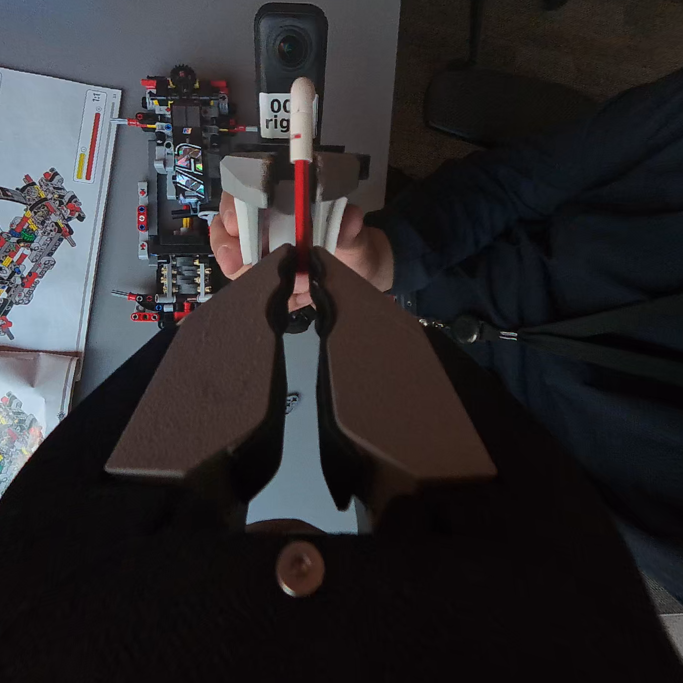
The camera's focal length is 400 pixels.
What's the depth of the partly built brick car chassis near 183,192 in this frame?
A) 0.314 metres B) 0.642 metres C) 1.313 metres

A

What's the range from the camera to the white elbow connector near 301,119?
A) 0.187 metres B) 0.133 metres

B

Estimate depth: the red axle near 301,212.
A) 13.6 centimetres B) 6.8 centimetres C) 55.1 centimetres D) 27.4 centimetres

A

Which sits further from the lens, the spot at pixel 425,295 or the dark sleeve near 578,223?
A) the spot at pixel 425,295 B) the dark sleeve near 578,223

A

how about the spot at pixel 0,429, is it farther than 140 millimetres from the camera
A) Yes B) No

A

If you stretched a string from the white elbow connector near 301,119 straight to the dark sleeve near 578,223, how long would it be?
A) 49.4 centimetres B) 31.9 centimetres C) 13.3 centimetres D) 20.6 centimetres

B

